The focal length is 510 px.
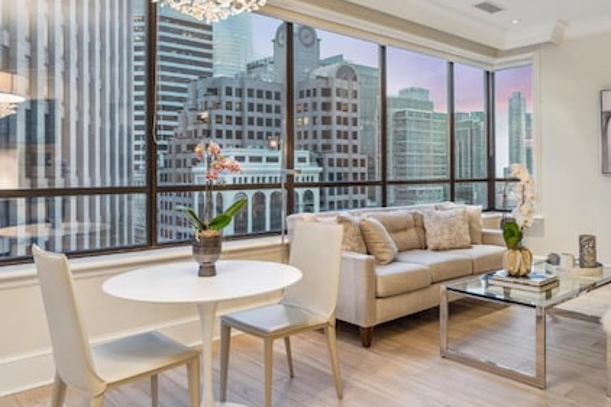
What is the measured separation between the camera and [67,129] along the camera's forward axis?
3.41m

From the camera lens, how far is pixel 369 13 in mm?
4651

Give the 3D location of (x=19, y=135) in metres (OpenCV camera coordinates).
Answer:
(-1.72, -0.42, 3.23)

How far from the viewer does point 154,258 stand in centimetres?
359

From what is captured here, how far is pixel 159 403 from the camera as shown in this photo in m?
2.90

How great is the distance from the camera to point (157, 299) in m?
2.18

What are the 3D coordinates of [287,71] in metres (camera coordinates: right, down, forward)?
(-0.15, -1.17, 4.49)

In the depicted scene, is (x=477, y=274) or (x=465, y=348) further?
(x=477, y=274)

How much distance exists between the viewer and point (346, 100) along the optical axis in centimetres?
502

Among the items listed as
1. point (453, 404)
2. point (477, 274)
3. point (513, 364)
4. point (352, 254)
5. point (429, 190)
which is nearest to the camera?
point (453, 404)

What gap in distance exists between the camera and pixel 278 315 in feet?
9.46

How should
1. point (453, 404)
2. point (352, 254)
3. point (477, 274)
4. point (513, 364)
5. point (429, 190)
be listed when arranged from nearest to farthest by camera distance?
1. point (453, 404)
2. point (513, 364)
3. point (352, 254)
4. point (477, 274)
5. point (429, 190)

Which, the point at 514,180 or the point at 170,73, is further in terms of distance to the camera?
the point at 514,180

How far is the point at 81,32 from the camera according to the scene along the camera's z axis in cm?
343

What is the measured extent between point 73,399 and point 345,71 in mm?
3529

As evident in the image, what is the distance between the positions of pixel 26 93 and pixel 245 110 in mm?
1576

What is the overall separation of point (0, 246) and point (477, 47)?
16.6 ft

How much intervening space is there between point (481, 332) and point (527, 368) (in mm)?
731

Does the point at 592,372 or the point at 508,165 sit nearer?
the point at 592,372

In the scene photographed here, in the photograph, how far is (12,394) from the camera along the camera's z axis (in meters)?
3.07

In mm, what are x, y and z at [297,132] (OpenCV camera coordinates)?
(-63, -639, 4560)

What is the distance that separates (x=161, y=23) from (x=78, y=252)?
170cm

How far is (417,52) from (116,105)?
130 inches
